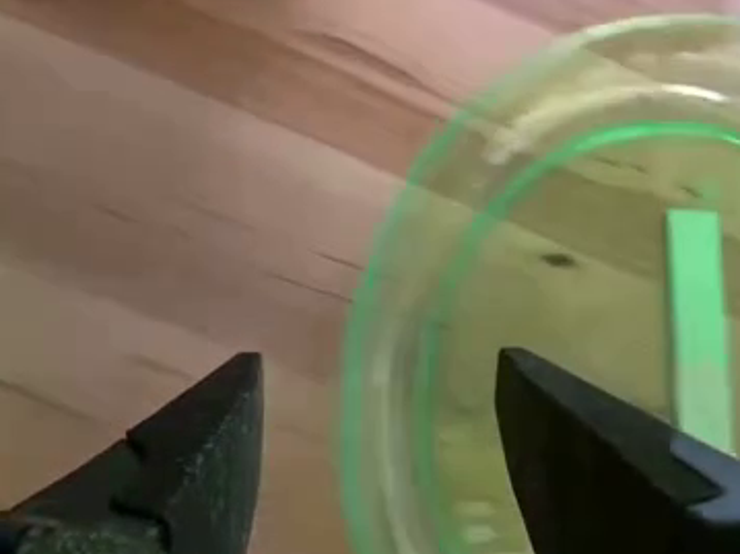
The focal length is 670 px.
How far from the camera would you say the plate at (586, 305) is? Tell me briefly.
About 5.6in from the camera.
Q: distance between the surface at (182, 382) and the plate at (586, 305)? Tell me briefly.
Estimated: 3.3in.
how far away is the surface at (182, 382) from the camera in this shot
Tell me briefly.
It's about 4.9in away.
